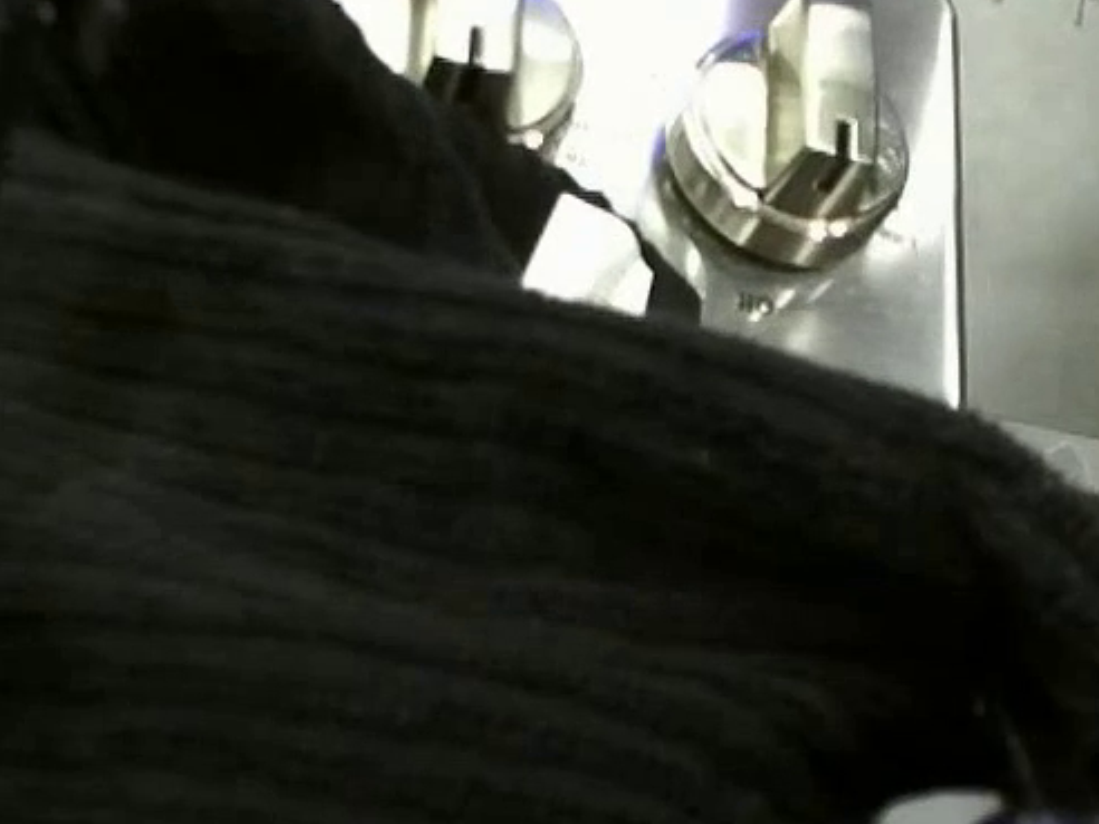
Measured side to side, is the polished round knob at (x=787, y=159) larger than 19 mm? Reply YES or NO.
YES
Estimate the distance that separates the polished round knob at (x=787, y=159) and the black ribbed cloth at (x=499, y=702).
Roughly 183 mm.
